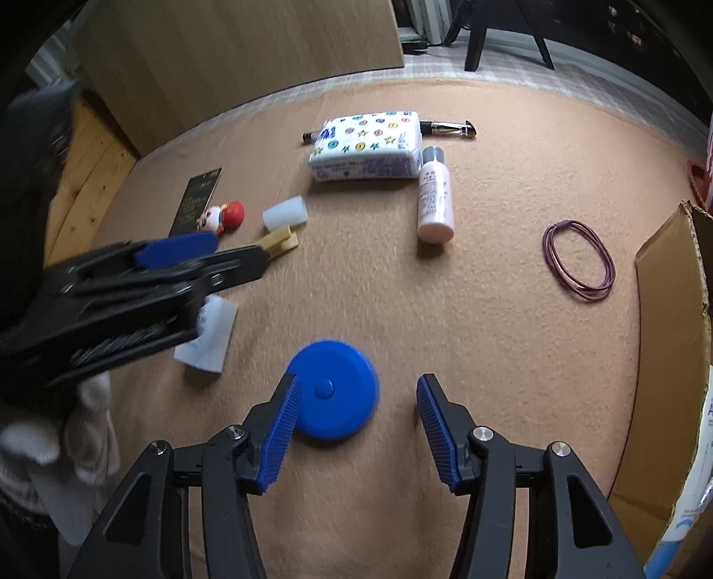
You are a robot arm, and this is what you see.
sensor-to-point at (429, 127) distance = 6.9 inches
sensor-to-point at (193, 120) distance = 12.9 inches
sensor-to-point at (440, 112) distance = 7.5 inches
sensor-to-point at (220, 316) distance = 6.3 inches
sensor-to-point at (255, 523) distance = 5.0 inches
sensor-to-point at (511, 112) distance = 6.8 inches
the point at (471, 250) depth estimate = 5.7 inches
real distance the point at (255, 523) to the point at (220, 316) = 5.5 inches
